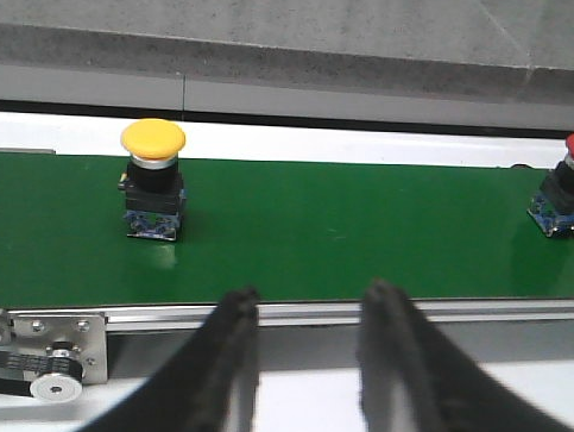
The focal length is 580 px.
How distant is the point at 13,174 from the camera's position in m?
0.426

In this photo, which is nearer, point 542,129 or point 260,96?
point 260,96

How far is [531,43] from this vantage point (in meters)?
0.668

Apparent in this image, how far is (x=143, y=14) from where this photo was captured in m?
0.590

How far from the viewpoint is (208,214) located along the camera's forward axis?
41.9 centimetres

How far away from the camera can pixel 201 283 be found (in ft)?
1.214

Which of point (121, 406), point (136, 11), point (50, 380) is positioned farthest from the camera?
point (136, 11)

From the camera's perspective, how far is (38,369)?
0.338m

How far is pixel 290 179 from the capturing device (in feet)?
1.515

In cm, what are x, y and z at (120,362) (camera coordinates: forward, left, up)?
(40.3, 11.2, -9.8)

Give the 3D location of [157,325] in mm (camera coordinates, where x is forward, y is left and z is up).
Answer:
(360, 78, -66)

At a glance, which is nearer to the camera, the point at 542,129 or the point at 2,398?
the point at 2,398

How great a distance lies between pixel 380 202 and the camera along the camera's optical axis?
0.452 metres

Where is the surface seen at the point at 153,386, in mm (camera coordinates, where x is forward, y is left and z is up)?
(82, 18, -23)

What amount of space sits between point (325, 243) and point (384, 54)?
0.274 metres

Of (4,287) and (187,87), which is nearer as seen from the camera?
(4,287)

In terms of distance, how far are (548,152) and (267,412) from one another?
46.9 cm

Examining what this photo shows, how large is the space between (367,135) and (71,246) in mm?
372

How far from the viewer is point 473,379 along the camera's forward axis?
81mm

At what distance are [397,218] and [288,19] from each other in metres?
0.299

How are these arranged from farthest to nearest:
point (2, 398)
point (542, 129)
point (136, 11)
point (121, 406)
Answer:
point (542, 129) > point (136, 11) > point (2, 398) > point (121, 406)

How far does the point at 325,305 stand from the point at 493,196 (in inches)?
7.51

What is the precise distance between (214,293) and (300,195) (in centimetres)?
11.7
